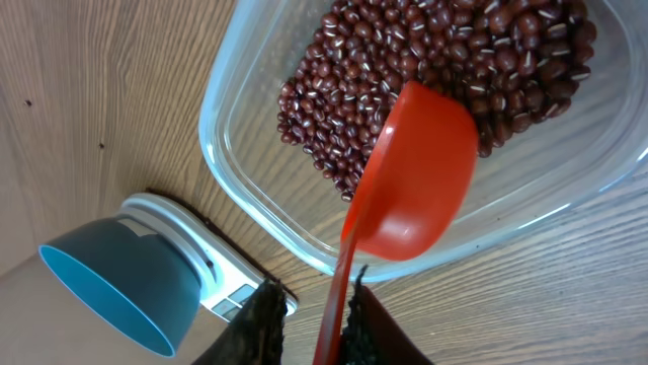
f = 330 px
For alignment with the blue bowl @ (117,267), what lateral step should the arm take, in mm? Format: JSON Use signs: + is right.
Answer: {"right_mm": -173}
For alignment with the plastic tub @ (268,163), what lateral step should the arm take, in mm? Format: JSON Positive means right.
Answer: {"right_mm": -42}
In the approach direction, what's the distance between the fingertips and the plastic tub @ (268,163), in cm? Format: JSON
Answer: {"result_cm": 16.5}
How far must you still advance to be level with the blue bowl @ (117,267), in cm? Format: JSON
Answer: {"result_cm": 14.7}
